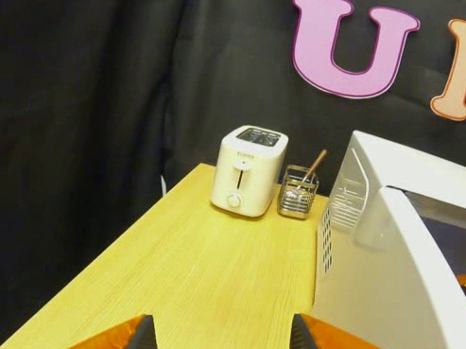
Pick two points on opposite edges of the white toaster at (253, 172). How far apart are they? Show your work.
Real size ≈ 12.5 cm
Endpoints: (216, 163), (277, 178)
Apparent size = √((277 − 216)² + (178 − 163)²) = 63 px
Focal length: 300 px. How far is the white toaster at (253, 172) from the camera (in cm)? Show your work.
Depth = focal length × real size / apparent size = 300 × 12.5 / 63 = 59.5 cm
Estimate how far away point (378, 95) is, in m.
0.661
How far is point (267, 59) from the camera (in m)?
0.725
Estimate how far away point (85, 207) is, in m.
0.660
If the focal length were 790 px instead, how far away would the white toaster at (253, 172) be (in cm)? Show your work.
Depth = focal length × real size / apparent size = 790 × 12.5 / 63 = 156.7 cm
